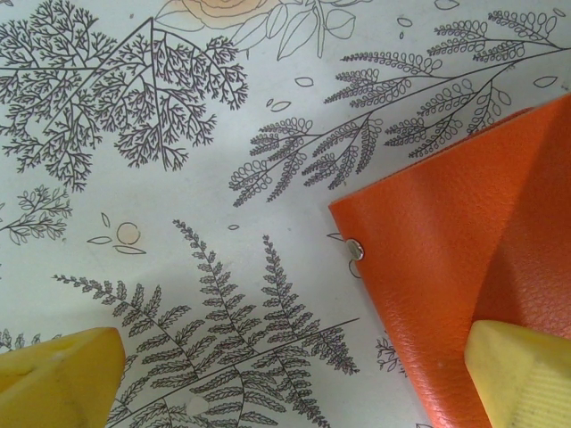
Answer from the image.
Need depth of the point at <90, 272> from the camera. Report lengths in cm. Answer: about 11.0 cm
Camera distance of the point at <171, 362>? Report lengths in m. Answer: about 0.108 m
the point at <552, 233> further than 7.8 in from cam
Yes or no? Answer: no
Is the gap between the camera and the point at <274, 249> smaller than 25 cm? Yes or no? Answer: yes
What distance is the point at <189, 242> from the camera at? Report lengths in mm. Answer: about 108 mm
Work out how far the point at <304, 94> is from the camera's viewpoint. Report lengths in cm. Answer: about 10.5 cm
